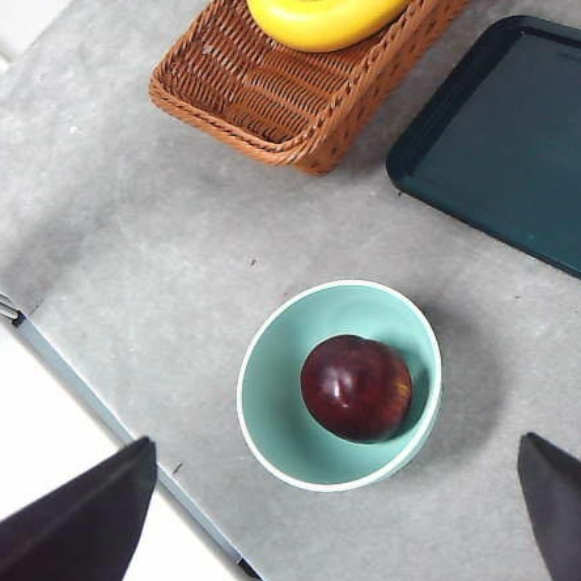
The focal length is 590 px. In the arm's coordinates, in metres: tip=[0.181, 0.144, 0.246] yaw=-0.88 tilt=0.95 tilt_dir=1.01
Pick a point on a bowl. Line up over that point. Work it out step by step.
Bowl: at (268, 419)
Where the gripper would land: (506, 569)
Offset right in the picture ≈ -0.123 m
Offset up in the picture ≈ 0.081 m
Picture right, in the arm's axes = (cos(yaw), sin(yaw)) = (cos(-0.88), sin(-0.88)) = (0.637, -0.771)
Picture up, in the arm's axes = (-sin(yaw), cos(yaw)) = (0.771, 0.637)
Move = offset right · picture right + offset up · picture up = -0.123 · (0.637, -0.771) + 0.081 · (0.771, 0.637) = (-0.016, 0.146) m
Target = tip + move = (0.181, 0.144) + (-0.016, 0.146) = (0.165, 0.290) m
Length of the move = √((-0.016)² + 0.146²) = 0.147 m
Already lined up (within 0.02 m)? 0.147 ≥ 0.02, so no
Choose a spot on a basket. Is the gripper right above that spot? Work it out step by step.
Basket: at (263, 92)
Where the gripper would land: (506, 569)
Offset right in the picture ≈ -0.152 m
Offset up in the picture ≈ 0.378 m
Picture right, in the arm's axes = (cos(yaw), sin(yaw)) = (cos(-0.88), sin(-0.88)) = (0.637, -0.771)
Picture up, in the arm's axes = (-sin(yaw), cos(yaw)) = (0.771, 0.637)
Move = offset right · picture right + offset up · picture up = -0.152 · (0.637, -0.771) + 0.378 · (0.771, 0.637) = (0.195, 0.358) m
Target = tip + move = (0.181, 0.144) + (0.195, 0.358) = (0.376, 0.502) m
Length of the move = √(0.195² + 0.358²) = 0.408 m
Lined up (within 0.02 m)? 0.408 ≥ 0.02, so no
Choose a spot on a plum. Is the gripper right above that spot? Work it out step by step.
Plum: at (356, 387)
Where the gripper would land: (506, 569)
Offset right in the picture ≈ -0.058 m
Offset up in the picture ≈ 0.083 m
Picture right, in the arm's axes = (cos(yaw), sin(yaw)) = (cos(-0.88), sin(-0.88)) = (0.637, -0.771)
Picture up, in the arm's axes = (-sin(yaw), cos(yaw)) = (0.771, 0.637)
Move = offset right · picture right + offset up · picture up = -0.058 · (0.637, -0.771) + 0.083 · (0.771, 0.637) = (0.027, 0.098) m
Target = tip + move = (0.181, 0.144) + (0.027, 0.098) = (0.208, 0.242) m
Length of the move = √(0.027² + 0.098²) = 0.102 m
Lined up (within 0.02 m)? 0.102 ≥ 0.02, so no
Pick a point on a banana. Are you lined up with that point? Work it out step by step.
Banana: at (321, 20)
Where the gripper would land: (506, 569)
Offset right in the picture ≈ -0.081 m
Offset up in the picture ≈ 0.385 m
Picture right, in the arm's axes = (cos(yaw), sin(yaw)) = (cos(-0.88), sin(-0.88)) = (0.637, -0.771)
Picture up, in the arm's axes = (-sin(yaw), cos(yaw)) = (0.771, 0.637)
Move = offset right · picture right + offset up · picture up = -0.081 · (0.637, -0.771) + 0.385 · (0.771, 0.637) = (0.245, 0.308) m
Target = tip + move = (0.181, 0.144) + (0.245, 0.308) = (0.426, 0.452) m
Length of the move = √(0.245² + 0.308²) = 0.394 m
Lined up (within 0.02 m)? 0.394 ≥ 0.02, so no
